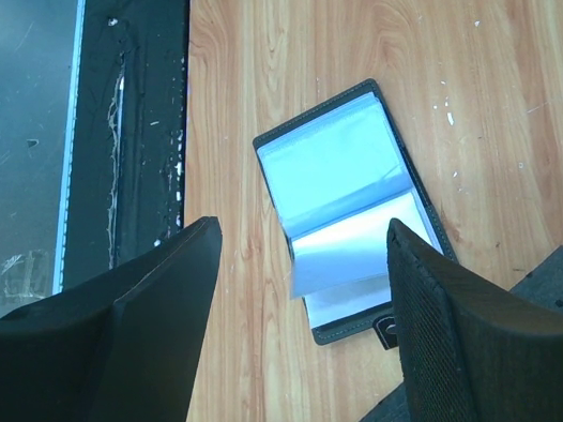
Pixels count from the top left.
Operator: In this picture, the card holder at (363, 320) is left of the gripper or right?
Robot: right
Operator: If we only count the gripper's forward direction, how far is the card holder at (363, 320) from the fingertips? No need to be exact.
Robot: 3 cm
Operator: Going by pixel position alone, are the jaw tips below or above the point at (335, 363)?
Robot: above
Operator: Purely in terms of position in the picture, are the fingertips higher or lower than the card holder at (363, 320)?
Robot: higher
